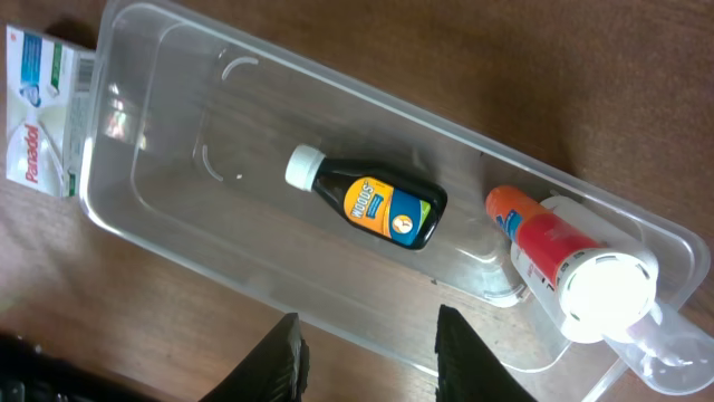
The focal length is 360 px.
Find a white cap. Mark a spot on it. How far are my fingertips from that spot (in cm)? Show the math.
Where the fingertips would meet: pixel (353, 332), depth ≈ 9.5 cm
White cap: pixel (306, 160), depth ≈ 25.0 cm
Ahead = object depth − fingertip depth = 25.0 − 9.5 = 15.5 cm
Right of the fingertips ≈ -3.3 cm
Down from the fingertips ≈ -6.2 cm
Distance = √(ahead² + right² + down²) = √(15.5² + (-3.3)² + (-6.2)²) = 17.0 cm
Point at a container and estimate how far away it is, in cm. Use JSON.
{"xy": [212, 101], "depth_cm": 28.3}
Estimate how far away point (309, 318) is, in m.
0.331
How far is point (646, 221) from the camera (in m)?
0.168
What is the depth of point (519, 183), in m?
0.270
